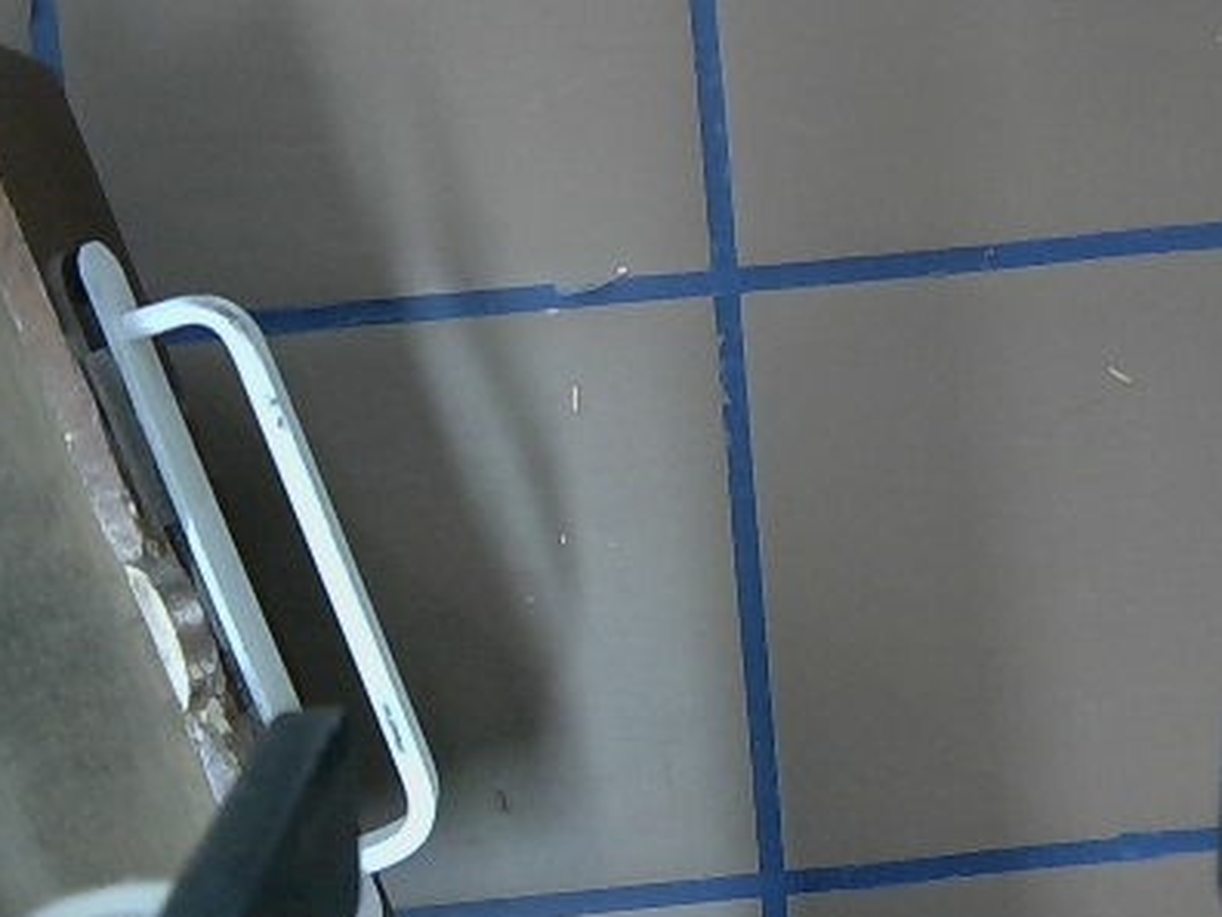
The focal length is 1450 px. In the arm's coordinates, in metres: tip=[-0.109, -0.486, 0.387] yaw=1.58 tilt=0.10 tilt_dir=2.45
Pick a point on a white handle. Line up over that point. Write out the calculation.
White handle: at (134, 325)
Where the gripper would land: (670, 362)
Error right in the image ≈ -0.145 m
Error up in the image ≈ 0.029 m
Image right, in the arm's axes = (cos(yaw), sin(yaw)) = (cos(1.58), sin(1.58)) = (-0.009, 1.000)
Image up, in the arm's axes = (-sin(yaw), cos(yaw)) = (-1.000, -0.009)
Move = error right * image right + error up * image up = -0.145 * (-0.009, 1.000) + 0.029 * (-1.000, -0.009) = (-0.028, -0.145) m
Target = tip + move = (-0.109, -0.486) + (-0.028, -0.145) = (-0.137, -0.631) m
Length of the move = sqrt((-0.028)^2 + (-0.145)^2) = 0.148 m
Lined up before moving (within 0.02 m)? 0.148 >= 0.02, so no
